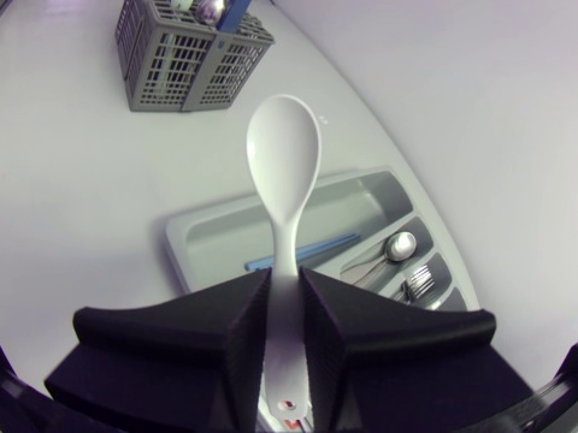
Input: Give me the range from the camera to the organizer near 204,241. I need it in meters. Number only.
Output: 0.235
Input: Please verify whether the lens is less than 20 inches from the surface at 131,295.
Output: Yes
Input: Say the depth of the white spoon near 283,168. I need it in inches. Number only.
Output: 4.0
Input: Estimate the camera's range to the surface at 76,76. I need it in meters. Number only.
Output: 0.229
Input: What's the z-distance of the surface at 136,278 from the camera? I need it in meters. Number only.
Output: 0.192
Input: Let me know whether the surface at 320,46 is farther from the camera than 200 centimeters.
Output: No
